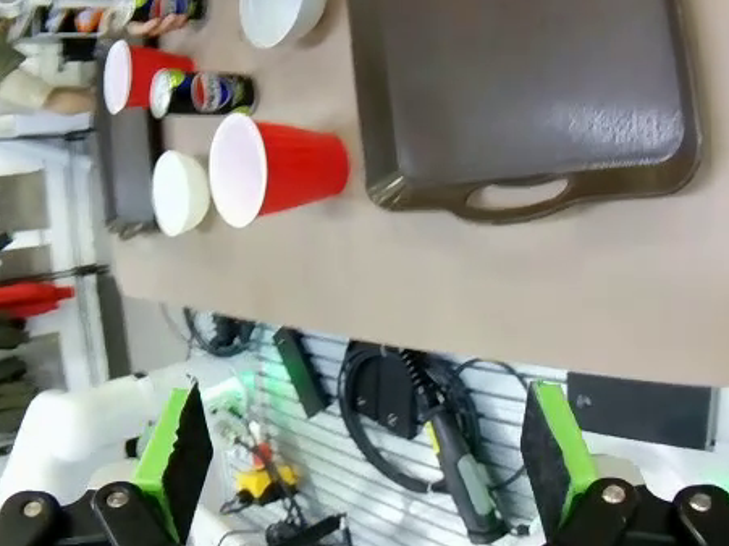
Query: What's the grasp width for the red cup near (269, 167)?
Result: 0.08 meters or so.
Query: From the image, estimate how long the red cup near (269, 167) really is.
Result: 0.13 meters, roughly.
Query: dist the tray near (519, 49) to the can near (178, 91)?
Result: Roughly 0.37 meters in a straight line.
